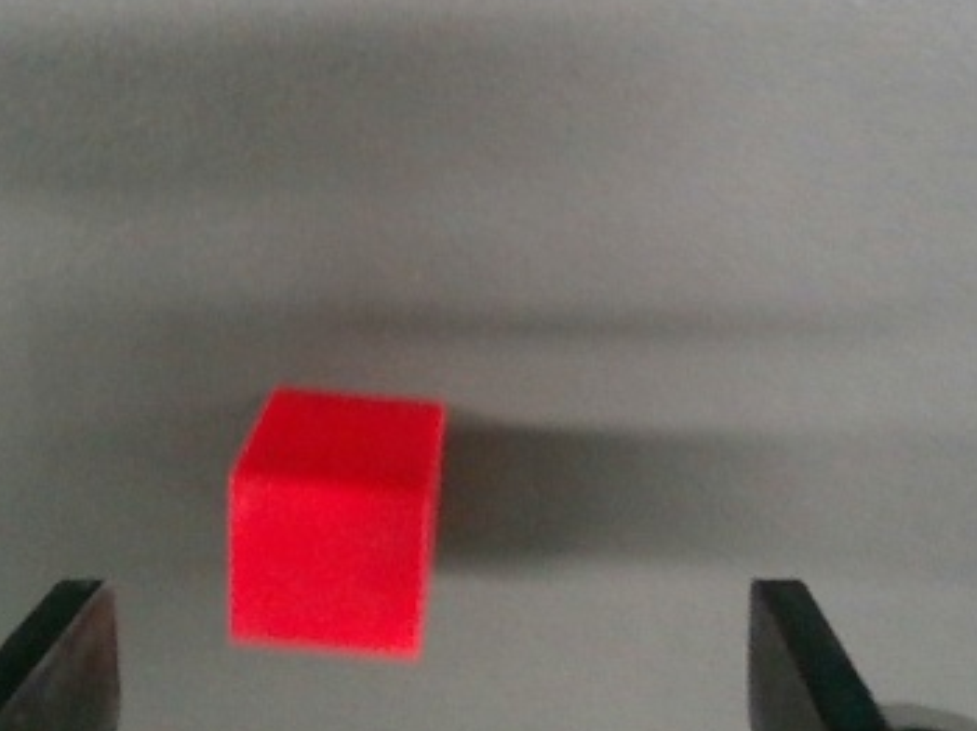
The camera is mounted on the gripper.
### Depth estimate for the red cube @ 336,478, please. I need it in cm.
roughly 18.8 centimeters

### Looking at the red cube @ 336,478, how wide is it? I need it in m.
roughly 0.035 meters

